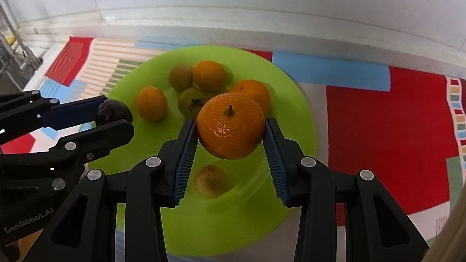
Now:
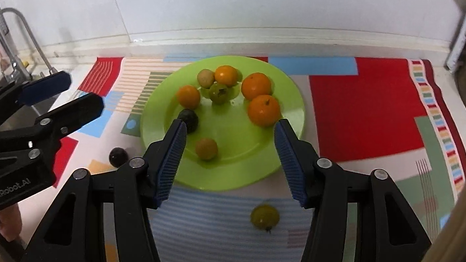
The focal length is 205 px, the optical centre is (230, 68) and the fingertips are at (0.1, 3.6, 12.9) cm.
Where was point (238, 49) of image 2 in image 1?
[231, 37]
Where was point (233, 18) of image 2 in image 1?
out of view
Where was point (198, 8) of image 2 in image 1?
out of view
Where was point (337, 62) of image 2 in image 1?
[364, 69]
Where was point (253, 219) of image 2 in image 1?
out of view
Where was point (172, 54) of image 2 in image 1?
[146, 38]
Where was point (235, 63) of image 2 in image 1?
[224, 57]
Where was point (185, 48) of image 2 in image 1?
[162, 32]
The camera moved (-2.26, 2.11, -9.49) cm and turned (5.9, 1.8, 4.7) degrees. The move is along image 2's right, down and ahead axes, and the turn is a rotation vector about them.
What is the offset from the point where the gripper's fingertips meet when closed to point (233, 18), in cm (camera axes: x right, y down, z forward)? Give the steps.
In image 1: out of view, so can't triangulate
Depth by eye: about 32.2 cm
Right of the camera: about 0.4 cm
Down from the camera: about -8.1 cm
Offset = (right, down, depth) - fingertips = (0.4, -8.1, 32.2) - (0.1, 3.6, 12.9) = (0.3, -11.7, 19.3) cm
Between the fingers? no
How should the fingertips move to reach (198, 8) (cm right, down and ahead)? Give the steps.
In image 1: out of view, so can't triangulate
Depth by eye: about 31.9 cm
Right of the camera: about -5.1 cm
Down from the camera: about -9.7 cm
Offset = (right, down, depth) - fingertips = (-5.1, -9.7, 31.9) - (0.1, 3.6, 12.9) = (-5.2, -13.3, 19.0) cm
Between the fingers? no
